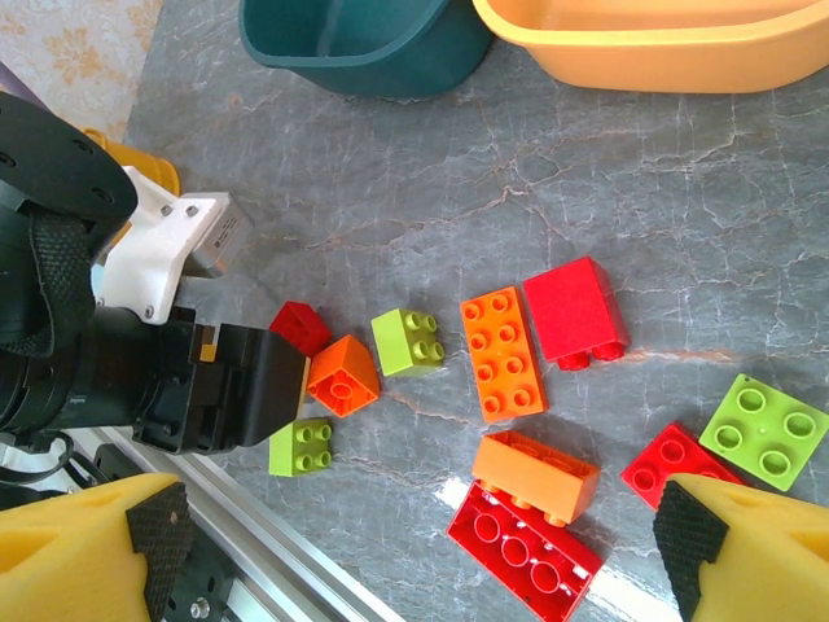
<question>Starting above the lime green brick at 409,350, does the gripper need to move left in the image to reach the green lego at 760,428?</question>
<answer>No.</answer>
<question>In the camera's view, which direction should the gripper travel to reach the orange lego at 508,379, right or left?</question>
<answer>Right.</answer>
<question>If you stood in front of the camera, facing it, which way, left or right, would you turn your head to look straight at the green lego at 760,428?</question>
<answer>Left.</answer>
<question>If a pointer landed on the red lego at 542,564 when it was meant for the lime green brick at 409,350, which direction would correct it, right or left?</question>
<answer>Left.</answer>
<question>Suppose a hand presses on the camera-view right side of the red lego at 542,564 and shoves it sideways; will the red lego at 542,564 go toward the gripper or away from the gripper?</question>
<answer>Toward the gripper.</answer>
